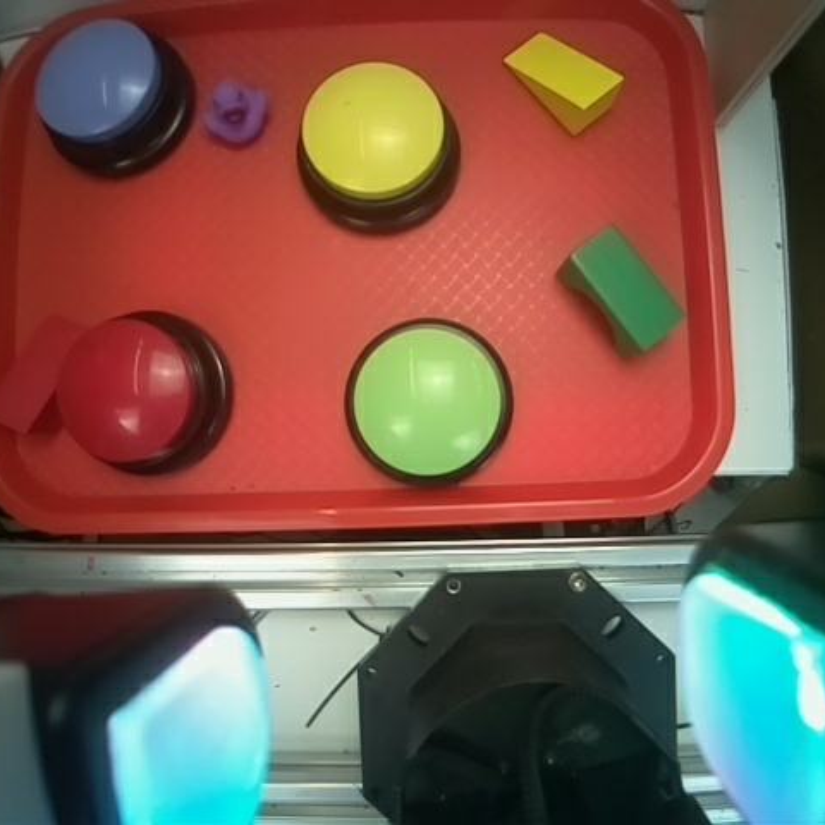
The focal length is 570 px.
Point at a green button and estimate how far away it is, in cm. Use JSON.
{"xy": [432, 397], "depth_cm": 28.0}
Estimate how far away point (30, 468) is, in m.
0.316
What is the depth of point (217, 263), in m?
0.321
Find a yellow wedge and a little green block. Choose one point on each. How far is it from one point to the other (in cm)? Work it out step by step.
Yellow wedge: pixel (568, 79), depth ≈ 31.7 cm
Little green block: pixel (621, 291), depth ≈ 30.4 cm
Offset in the image plane ≈ 12.8 cm
Depth offset = 31.7 − 30.4 = 1.3 cm
Total distance = √(offset in the image plane² + depth offset²) = √(12.8² + 1.3²) = 12.9 cm
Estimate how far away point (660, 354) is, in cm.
32.3
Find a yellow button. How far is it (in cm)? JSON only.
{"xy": [375, 133], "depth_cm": 28.7}
